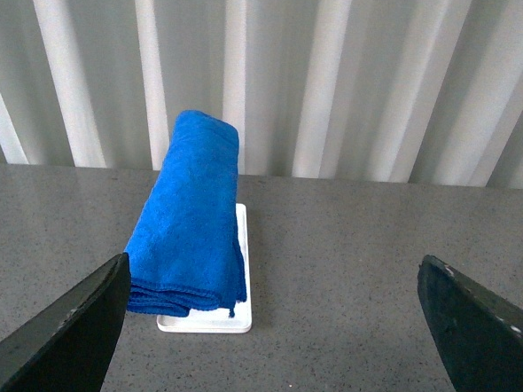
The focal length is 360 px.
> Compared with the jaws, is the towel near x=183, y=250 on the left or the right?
Left.
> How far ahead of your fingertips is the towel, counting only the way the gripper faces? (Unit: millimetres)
171 mm.
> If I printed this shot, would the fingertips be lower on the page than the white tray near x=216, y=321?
No.
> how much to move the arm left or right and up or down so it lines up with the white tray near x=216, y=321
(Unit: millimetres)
Left: 34 mm / down: 261 mm.
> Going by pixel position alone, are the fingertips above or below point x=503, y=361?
Above.
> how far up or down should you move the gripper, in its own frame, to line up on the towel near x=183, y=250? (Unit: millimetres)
Down: 132 mm.
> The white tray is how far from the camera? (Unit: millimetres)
407 mm.
